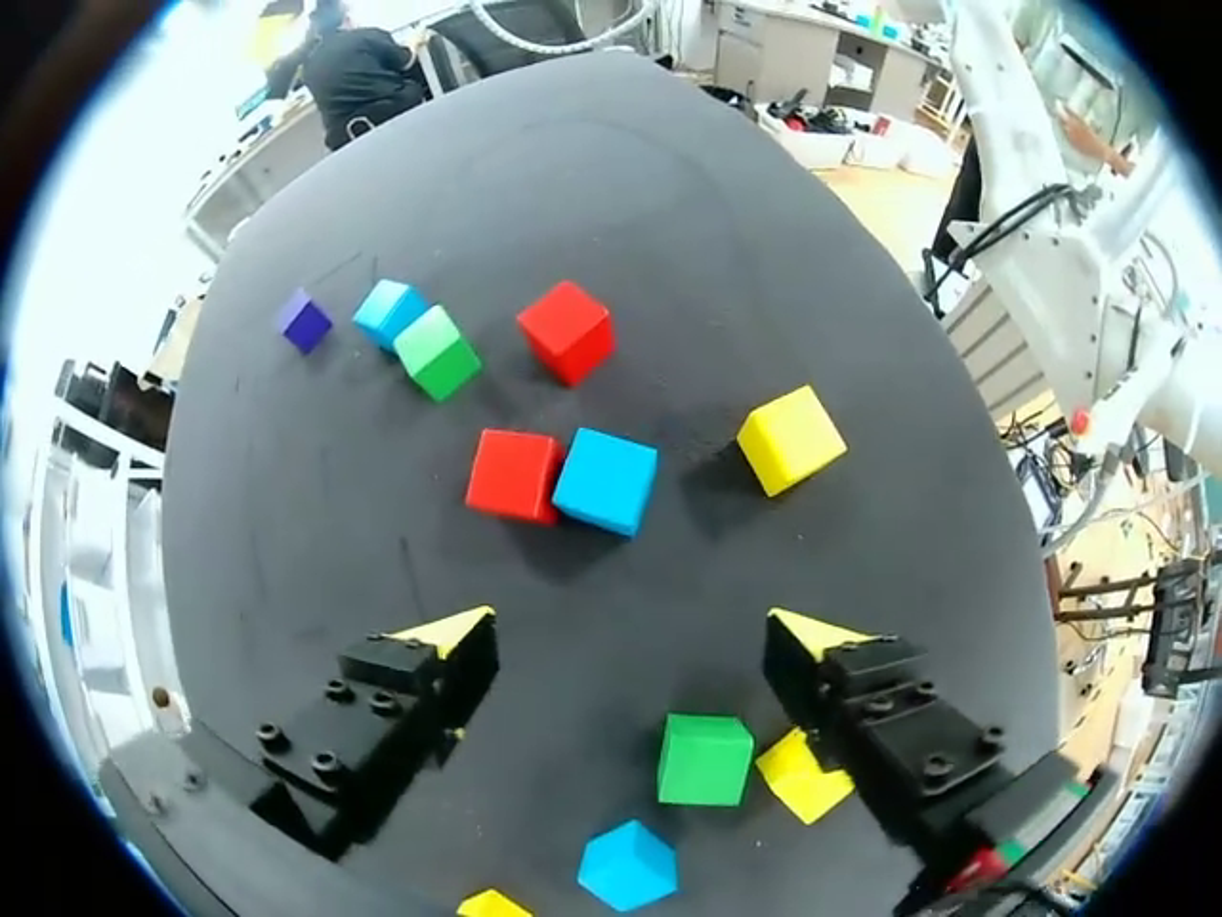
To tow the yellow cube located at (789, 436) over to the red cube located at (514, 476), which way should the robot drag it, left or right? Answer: left
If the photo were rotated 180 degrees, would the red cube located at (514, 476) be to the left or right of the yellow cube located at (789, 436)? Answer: right
